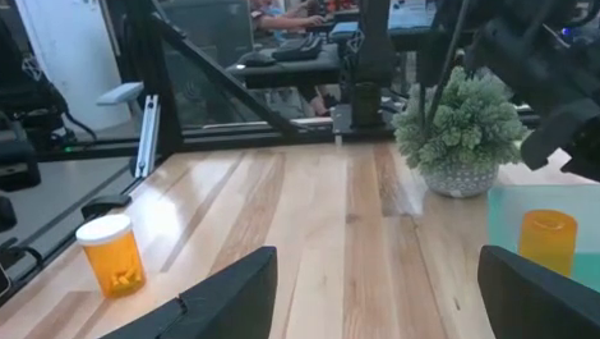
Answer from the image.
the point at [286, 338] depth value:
318 mm
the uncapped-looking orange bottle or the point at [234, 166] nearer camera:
the uncapped-looking orange bottle
